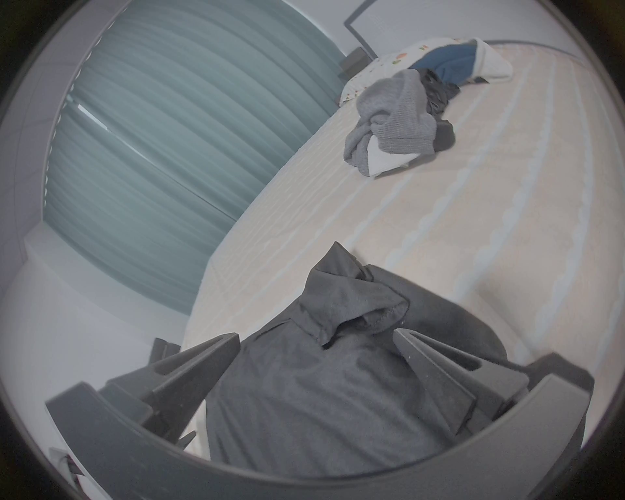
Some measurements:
Camera distance of the spot at (407,300)?
A) 0.9 ft B) 1.8 ft C) 0.5 ft D) 3.5 ft
C
Camera distance of the spot at (241,190)?
A) 2.5 ft B) 4.3 ft
B
Camera distance of the spot at (179,272)?
A) 8.5 ft B) 3.0 ft C) 5.0 ft D) 1.8 ft
C
